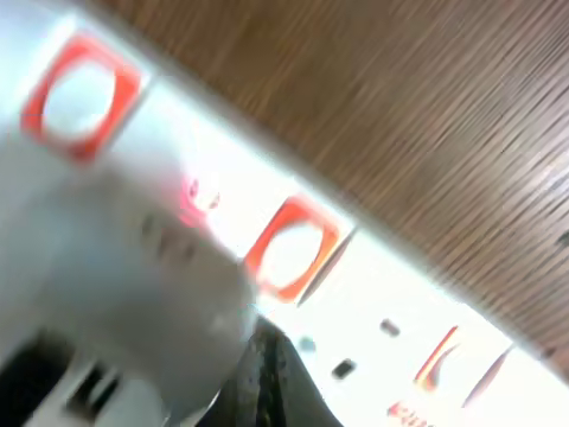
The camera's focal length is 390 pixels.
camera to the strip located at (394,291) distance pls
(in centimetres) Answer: 9.2 centimetres
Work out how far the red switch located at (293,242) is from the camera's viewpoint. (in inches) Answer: 3.4 inches
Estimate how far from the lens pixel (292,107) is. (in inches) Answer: 3.9 inches
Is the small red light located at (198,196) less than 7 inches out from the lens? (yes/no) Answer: Yes
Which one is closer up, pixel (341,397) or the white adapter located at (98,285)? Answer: The white adapter located at (98,285)
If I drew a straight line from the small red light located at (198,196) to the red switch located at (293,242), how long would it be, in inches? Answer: 0.9 inches
